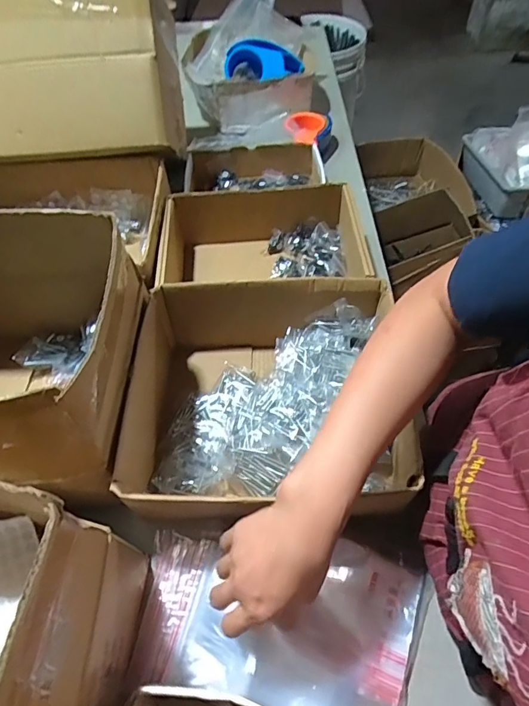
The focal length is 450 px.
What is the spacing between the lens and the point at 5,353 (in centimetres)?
65.7

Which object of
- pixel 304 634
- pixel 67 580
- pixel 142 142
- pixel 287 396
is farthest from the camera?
pixel 142 142

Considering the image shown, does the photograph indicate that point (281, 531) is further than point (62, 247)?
No

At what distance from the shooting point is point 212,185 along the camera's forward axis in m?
0.878

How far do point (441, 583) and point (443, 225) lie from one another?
104.5 cm

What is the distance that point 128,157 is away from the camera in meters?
0.726

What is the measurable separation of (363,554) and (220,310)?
1.120 ft

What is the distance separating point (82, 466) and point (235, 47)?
0.903 meters

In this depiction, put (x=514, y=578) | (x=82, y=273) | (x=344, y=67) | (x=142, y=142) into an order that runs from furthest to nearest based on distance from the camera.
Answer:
(x=344, y=67) → (x=142, y=142) → (x=82, y=273) → (x=514, y=578)

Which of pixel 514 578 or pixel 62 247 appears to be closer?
pixel 514 578

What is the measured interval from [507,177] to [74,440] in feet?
5.162

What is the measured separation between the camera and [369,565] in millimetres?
483

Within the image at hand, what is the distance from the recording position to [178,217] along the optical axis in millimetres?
749

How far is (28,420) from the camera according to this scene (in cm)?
37.9

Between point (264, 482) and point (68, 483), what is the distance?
0.667 feet

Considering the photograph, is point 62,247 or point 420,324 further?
point 62,247

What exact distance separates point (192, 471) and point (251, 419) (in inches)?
3.59

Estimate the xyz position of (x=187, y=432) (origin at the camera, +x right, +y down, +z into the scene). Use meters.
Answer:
(-0.096, 0.099, 0.564)

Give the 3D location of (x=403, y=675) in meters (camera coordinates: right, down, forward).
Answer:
(0.131, 0.303, 0.424)

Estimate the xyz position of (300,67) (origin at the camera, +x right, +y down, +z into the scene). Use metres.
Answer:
(0.074, -0.593, 0.935)

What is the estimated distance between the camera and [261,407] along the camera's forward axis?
0.552m

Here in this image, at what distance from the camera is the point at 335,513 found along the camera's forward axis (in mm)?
342

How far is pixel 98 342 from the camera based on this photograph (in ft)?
1.275
